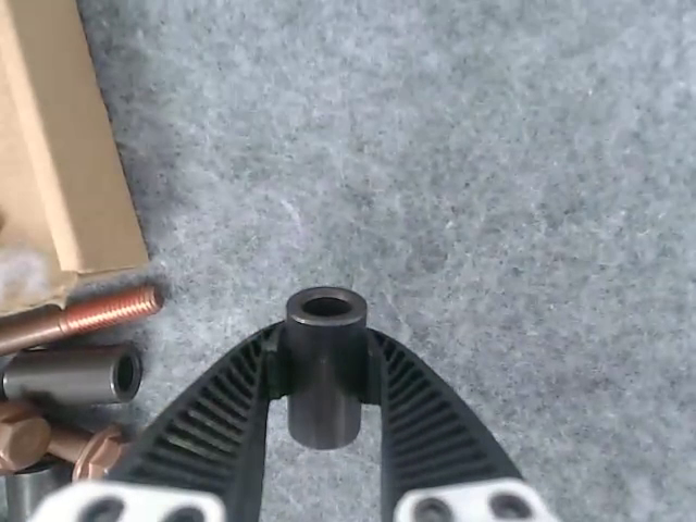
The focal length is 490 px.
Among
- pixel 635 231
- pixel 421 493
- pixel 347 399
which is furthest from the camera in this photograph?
pixel 635 231

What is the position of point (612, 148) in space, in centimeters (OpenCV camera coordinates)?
(7.9, -3.5, 15.3)

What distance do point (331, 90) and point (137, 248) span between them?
0.079 meters

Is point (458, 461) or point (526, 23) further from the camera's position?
point (526, 23)

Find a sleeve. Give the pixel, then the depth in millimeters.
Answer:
[324, 381], 114 millimeters

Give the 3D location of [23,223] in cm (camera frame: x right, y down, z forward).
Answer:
(-11.1, -1.3, 16.2)

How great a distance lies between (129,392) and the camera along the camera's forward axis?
157mm

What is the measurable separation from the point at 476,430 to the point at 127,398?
0.376ft

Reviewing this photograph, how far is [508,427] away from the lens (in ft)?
0.511

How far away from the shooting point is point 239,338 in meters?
0.162

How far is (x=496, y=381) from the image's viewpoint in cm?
15.6

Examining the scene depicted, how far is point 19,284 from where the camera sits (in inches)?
4.81

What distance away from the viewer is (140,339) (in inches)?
6.44

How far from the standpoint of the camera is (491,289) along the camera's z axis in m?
0.155

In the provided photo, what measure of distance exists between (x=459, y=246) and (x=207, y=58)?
0.103 m

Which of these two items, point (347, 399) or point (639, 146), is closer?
point (347, 399)

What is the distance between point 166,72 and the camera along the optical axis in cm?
16.2
